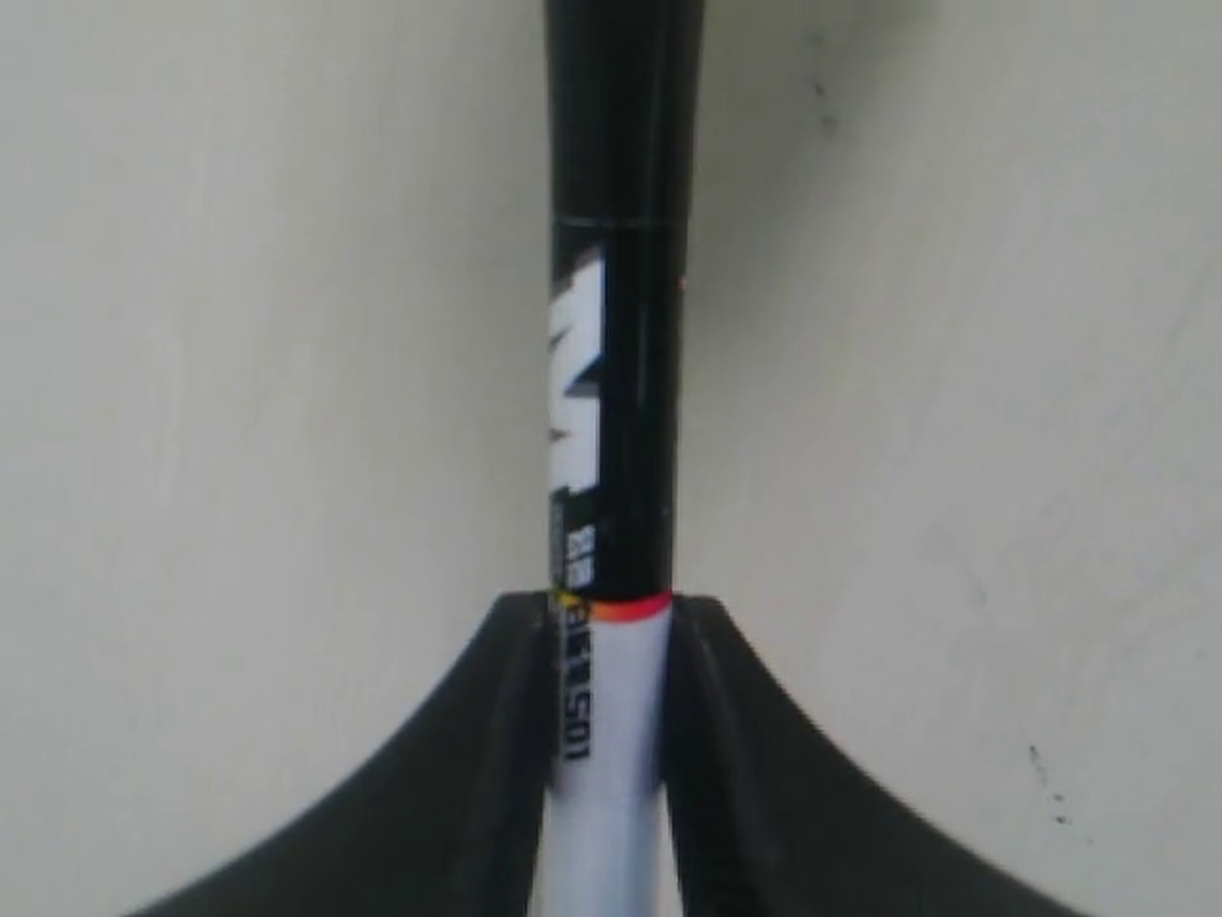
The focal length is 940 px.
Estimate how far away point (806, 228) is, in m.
0.13
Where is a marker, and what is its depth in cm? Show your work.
Pixel: (615, 383)
Edge pixels: (548, 458), (676, 458)
Size in the image = 676 - 548 = 128 px
Real size: about 1.3 cm
Distance = focal length * real size / size in the image = 940 * 1.3 / 128 = 9.5 cm
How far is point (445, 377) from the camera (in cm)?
15.2
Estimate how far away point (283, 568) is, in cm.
17.0
